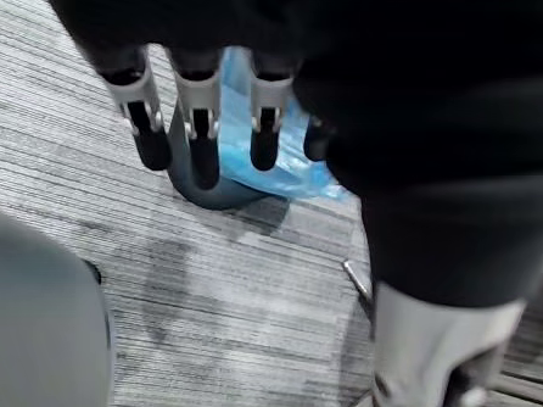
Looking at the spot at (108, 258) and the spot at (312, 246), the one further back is the spot at (312, 246).
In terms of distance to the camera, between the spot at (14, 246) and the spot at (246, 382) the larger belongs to the spot at (246, 382).
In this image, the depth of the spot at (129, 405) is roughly 50 centimeters.
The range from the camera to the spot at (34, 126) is 51 centimeters.
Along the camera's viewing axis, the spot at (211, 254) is 59 centimeters out.
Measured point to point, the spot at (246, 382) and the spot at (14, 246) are 52 centimeters apart.
